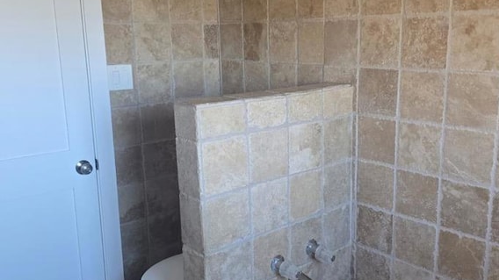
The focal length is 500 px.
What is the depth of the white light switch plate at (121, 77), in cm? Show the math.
Endpoints: (119, 64), (119, 91)
True size ≈ 12.7 cm
Apparent size = 91 - 64 = 27 px
Distance from the camera = focal length * true size / apparent size = 500 * 12.7 / 27 = 235.2 cm
